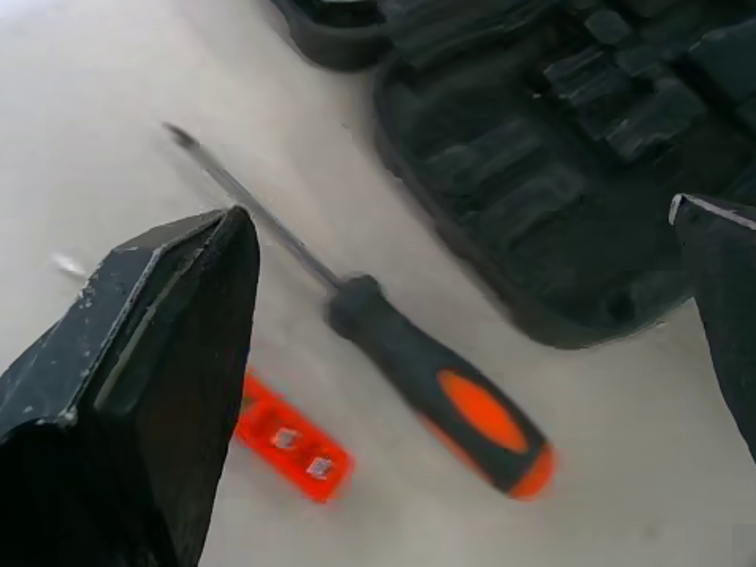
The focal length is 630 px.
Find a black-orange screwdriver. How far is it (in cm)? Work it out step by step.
Location: (450, 393)
Edge pixels: (334, 328), (376, 283)
Apparent span = √((376 - 334)² + (328 - 283)²) = 62 px
Real span ≈ 2.1 cm
Distance = focal length · real span / apparent span = 630 · 2.1 / 62 = 21.3 cm
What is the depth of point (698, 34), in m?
0.302
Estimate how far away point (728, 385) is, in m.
0.083
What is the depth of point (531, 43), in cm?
27.6
